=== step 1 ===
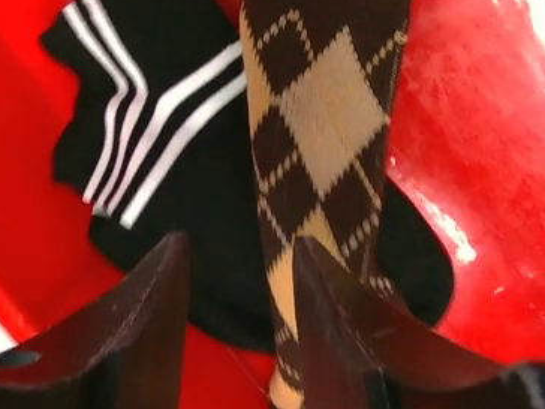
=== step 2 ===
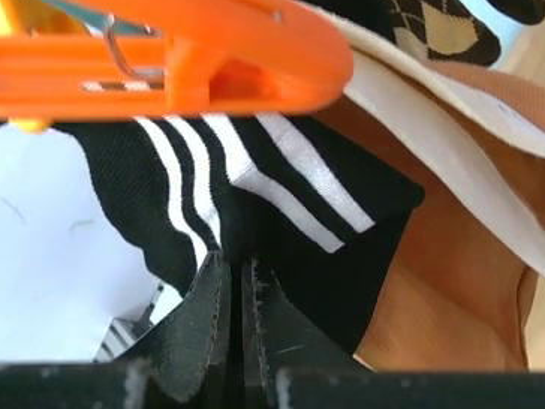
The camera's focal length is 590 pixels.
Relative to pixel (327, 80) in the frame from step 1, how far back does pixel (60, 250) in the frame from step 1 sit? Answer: 3.1cm
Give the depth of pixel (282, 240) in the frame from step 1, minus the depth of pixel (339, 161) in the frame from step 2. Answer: 6.1cm
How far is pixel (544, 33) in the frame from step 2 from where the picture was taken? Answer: 52.4cm
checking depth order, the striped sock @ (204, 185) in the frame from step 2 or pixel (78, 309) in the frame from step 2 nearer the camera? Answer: the striped sock @ (204, 185) in the frame from step 2
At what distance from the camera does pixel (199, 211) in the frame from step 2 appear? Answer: 15.1cm
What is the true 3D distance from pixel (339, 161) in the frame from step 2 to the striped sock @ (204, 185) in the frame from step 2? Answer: 3.6cm
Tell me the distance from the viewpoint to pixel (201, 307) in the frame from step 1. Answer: 23.7cm
